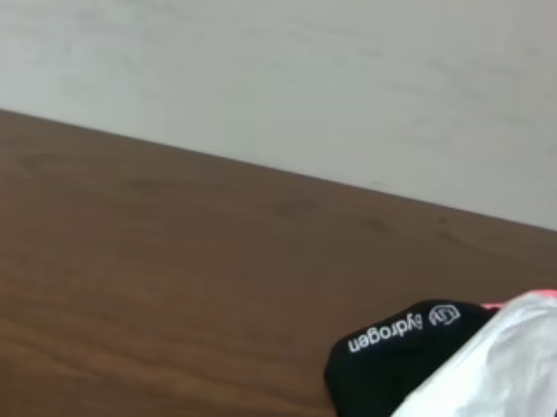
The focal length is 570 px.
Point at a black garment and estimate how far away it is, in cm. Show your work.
Position in the image: (385, 358)
Edge pixels: (367, 326), (424, 381)
Apparent span = √((424 - 367)² + (381 - 326)²) = 79 px
Real span ≈ 4.8 cm
Distance from the camera = focal length · real span / apparent span = 570 · 4.8 / 79 = 34.6 cm
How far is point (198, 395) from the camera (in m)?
0.324
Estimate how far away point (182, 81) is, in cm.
58.6
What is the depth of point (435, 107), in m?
0.577
